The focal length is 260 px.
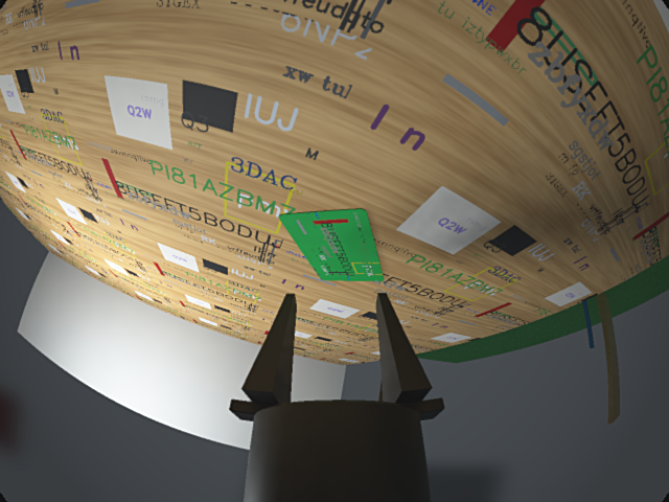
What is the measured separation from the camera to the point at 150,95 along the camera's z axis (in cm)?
8.4

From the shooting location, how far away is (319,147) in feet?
0.347

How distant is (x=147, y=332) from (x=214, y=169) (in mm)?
696

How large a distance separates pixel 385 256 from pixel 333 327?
0.212m

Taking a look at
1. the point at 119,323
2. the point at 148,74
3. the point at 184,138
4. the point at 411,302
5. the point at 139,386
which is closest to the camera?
the point at 148,74

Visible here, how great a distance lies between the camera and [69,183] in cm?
15.0

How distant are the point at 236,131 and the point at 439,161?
91 mm

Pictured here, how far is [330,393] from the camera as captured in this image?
0.686 meters

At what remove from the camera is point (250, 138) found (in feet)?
0.345

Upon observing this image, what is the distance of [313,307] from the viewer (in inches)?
11.42

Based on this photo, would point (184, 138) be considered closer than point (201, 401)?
Yes

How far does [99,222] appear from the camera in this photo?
207 mm

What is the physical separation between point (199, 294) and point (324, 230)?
28.4cm

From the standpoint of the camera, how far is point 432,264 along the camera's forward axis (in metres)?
0.170

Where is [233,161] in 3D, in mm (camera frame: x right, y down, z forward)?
(-51, -46, 119)

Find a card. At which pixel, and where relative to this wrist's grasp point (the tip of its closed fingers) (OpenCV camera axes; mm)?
[336, 244], offset (0, -33, 16)

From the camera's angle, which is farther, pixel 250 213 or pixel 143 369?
pixel 143 369

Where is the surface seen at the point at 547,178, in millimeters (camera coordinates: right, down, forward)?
(101, -34, 89)
